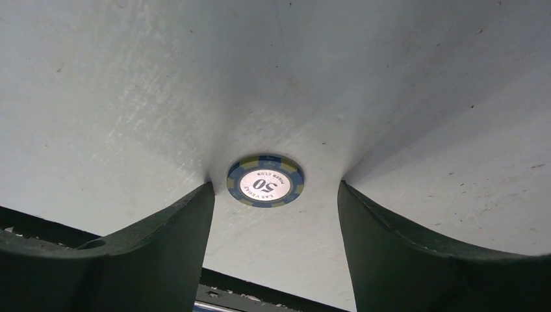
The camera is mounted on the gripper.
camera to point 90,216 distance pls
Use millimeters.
It's about 170 mm away.

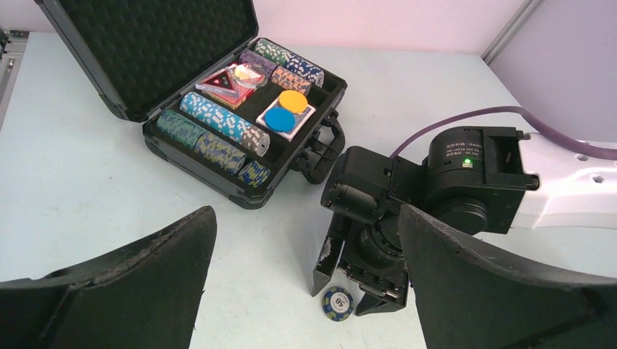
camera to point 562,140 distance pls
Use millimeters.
It's about 226 mm away.

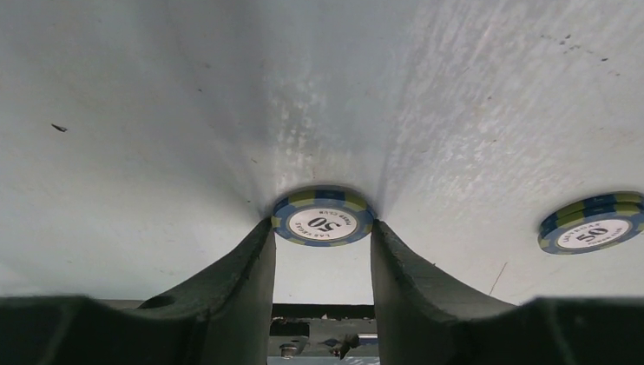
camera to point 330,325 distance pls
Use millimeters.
It's about 276 mm away.

